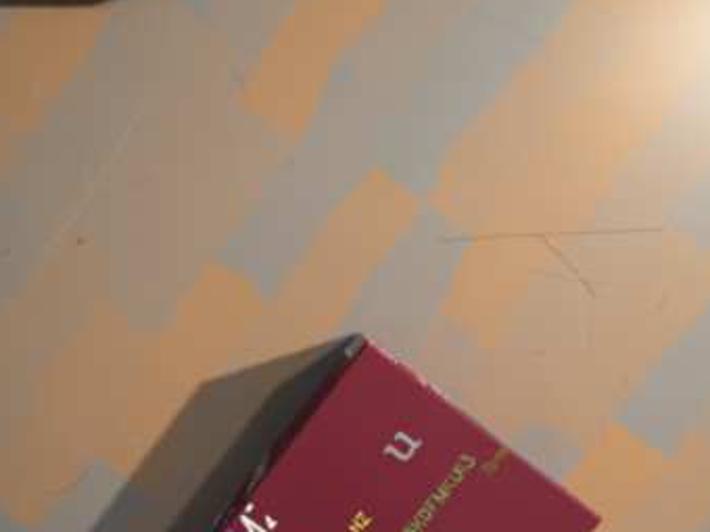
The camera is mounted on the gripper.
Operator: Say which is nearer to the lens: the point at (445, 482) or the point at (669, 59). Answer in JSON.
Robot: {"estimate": "point at (445, 482)"}
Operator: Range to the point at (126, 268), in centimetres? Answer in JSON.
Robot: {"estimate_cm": 18.2}
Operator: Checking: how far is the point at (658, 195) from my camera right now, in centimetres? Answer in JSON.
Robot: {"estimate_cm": 19.0}
